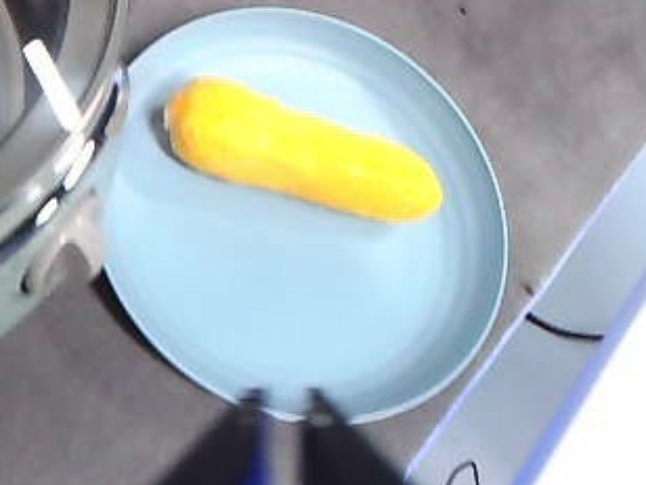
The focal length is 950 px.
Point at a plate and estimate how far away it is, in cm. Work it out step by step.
Pixel: (280, 294)
Edges: (271, 413), (347, 23)
Apparent size = sqrt((347 - 271)**2 + (413 - 23)**2) = 397 px
True size ~ 19.2 cm
Depth = focal length * true size / apparent size = 950 * 19.2 / 397 = 45.9 cm
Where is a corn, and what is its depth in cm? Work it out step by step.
Pixel: (233, 133)
Edges: (166, 107), (435, 208)
Apparent size = sqrt((435 - 166)**2 + (208 - 107)**2) = 287 px
True size ~ 13.1 cm
Depth = focal length * true size / apparent size = 950 * 13.1 / 287 = 43.4 cm
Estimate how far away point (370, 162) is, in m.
0.428
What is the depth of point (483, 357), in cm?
44.2
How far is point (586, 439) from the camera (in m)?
0.477
